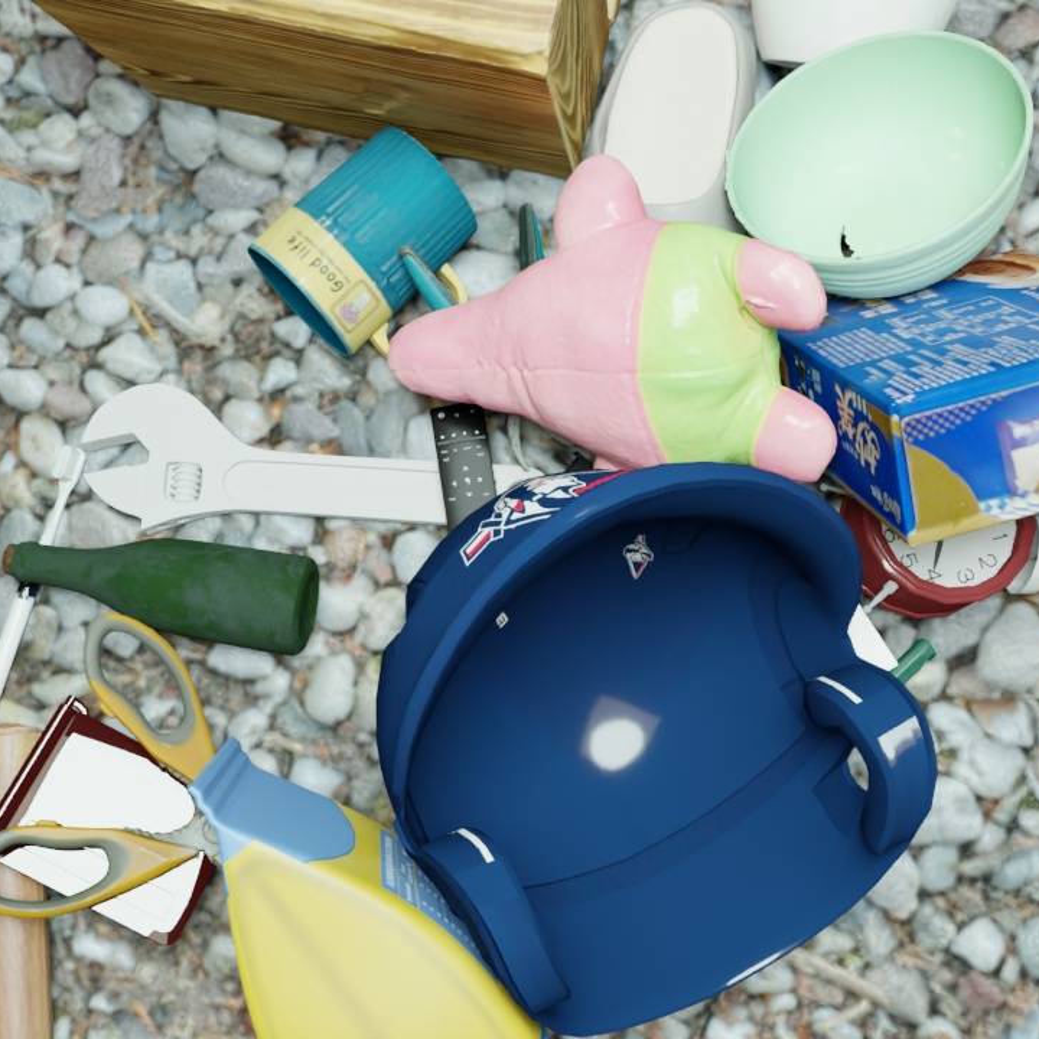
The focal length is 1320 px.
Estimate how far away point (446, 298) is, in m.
0.727
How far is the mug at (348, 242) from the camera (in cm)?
75.6
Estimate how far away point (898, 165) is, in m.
0.652
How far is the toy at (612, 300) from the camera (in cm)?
66.3
